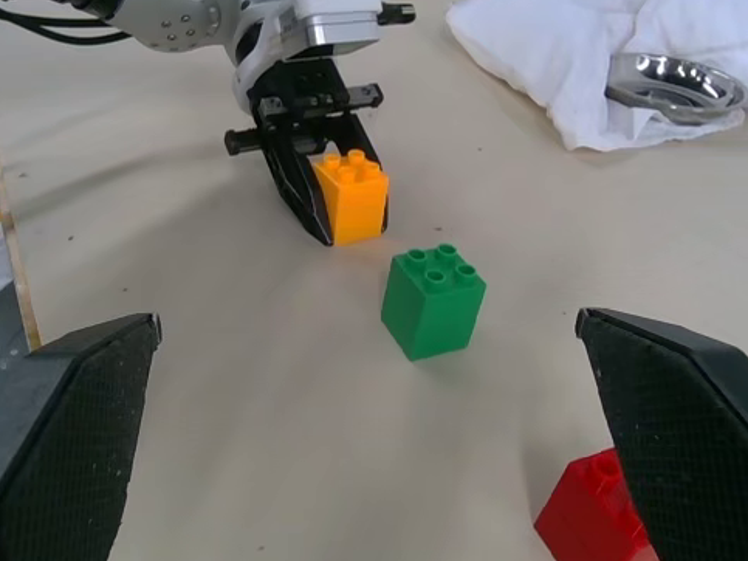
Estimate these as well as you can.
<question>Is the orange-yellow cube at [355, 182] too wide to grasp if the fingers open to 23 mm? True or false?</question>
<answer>True.</answer>
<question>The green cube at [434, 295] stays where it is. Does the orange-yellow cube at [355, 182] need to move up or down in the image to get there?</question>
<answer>Down.</answer>
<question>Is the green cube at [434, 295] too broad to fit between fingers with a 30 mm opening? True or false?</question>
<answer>True.</answer>
